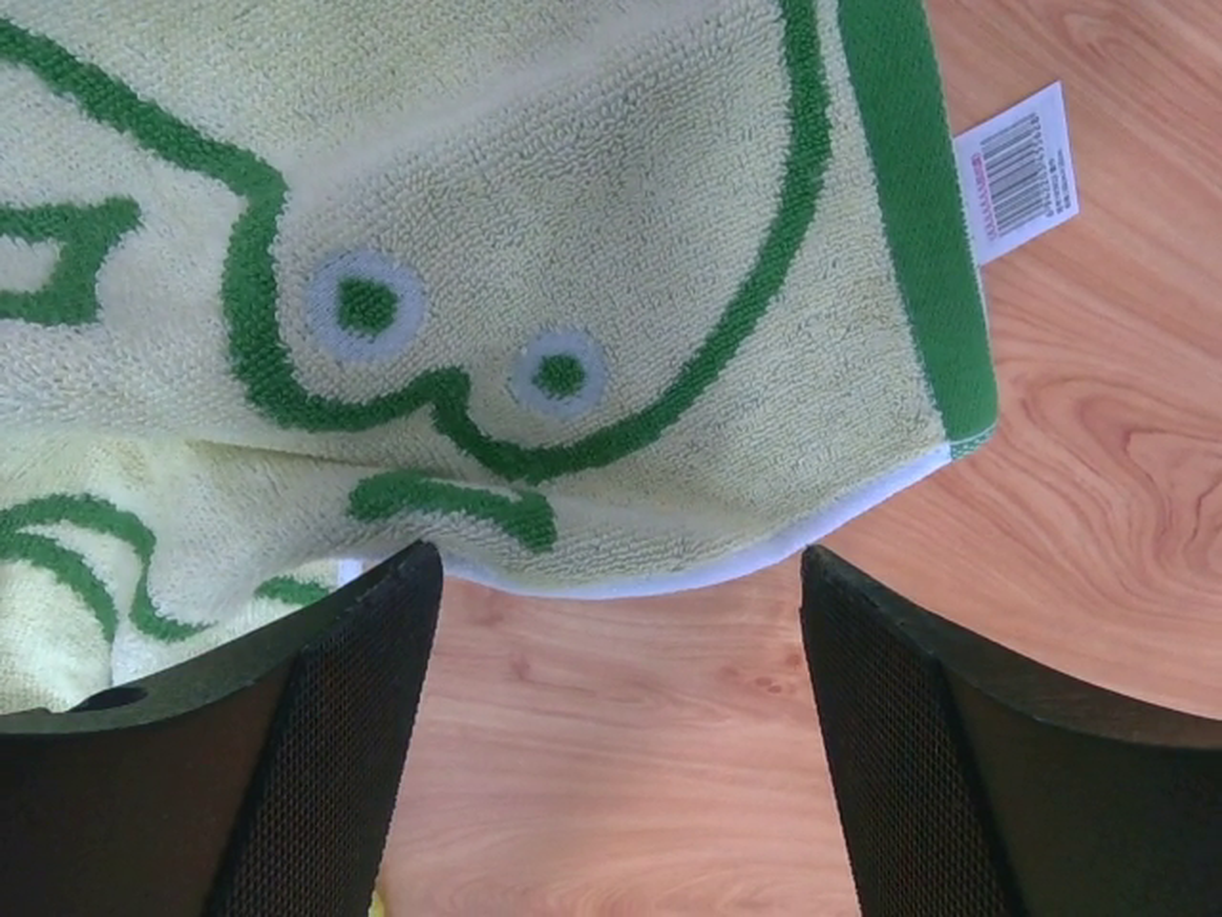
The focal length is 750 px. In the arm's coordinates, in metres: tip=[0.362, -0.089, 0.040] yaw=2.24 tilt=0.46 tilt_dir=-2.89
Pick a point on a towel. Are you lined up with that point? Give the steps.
Towel: at (575, 230)
Spot straight below the gripper: (616, 560)
Error right in the image: about -0.005 m
Error up in the image: about 0.061 m
Image right, in the arm's axes = (cos(yaw), sin(yaw)) = (cos(2.24), sin(2.24)) = (-0.620, 0.784)
Image up, in the arm's axes = (-sin(yaw), cos(yaw)) = (-0.784, -0.620)
Move = error right * image right + error up * image up = -0.005 * (-0.620, 0.784) + 0.061 * (-0.784, -0.620) = (-0.045, -0.042) m
New position = tip + move = (0.362, -0.089) + (-0.045, -0.042) = (0.317, -0.131) m
Distance to move = sqrt((-0.045)^2 + (-0.042)^2) = 0.062 m
Lined up (within 0.02 m)? 0.062 >= 0.02, so no
